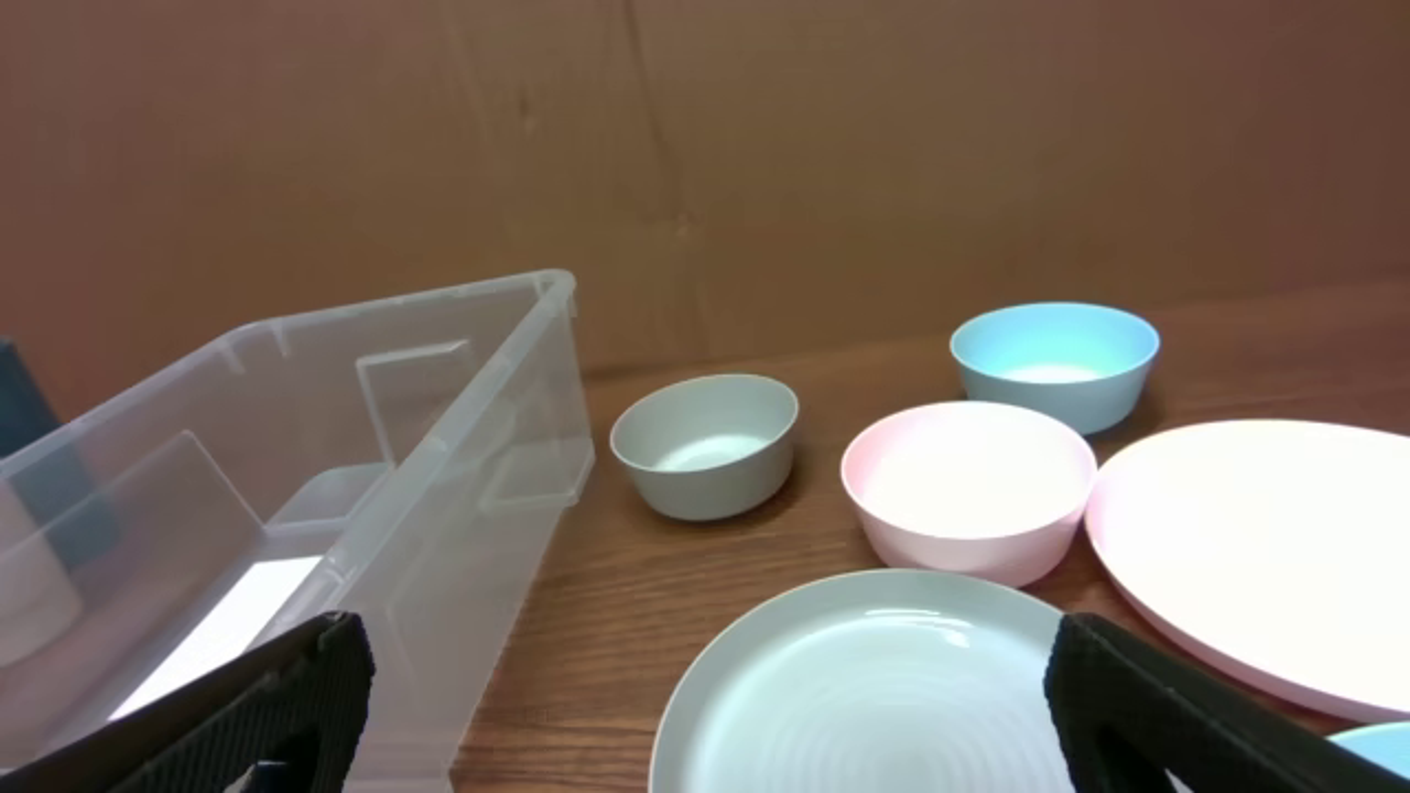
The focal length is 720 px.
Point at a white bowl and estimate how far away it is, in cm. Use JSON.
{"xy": [701, 439], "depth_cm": 50.9}
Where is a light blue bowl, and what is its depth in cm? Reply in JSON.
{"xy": [1054, 360], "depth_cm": 50.4}
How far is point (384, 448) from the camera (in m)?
0.562
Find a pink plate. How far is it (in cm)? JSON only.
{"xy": [1245, 509], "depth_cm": 35.3}
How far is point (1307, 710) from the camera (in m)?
0.260
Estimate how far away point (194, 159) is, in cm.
61.1
